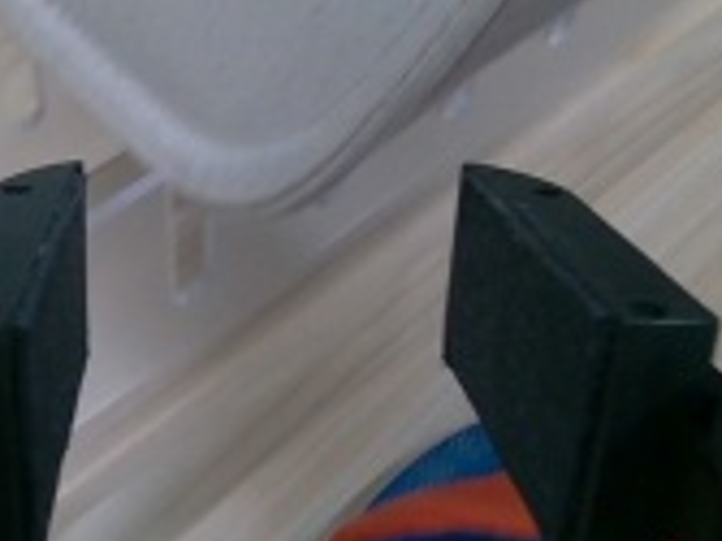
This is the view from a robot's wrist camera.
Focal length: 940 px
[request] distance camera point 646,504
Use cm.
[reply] approximately 8.7 centimetres
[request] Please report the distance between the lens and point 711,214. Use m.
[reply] approximately 0.253 metres
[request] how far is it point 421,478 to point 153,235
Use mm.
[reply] approximately 67 millimetres
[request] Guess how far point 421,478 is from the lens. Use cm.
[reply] approximately 17.9 centimetres
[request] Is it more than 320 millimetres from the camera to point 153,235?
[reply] no
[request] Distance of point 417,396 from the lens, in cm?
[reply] approximately 21.5 centimetres
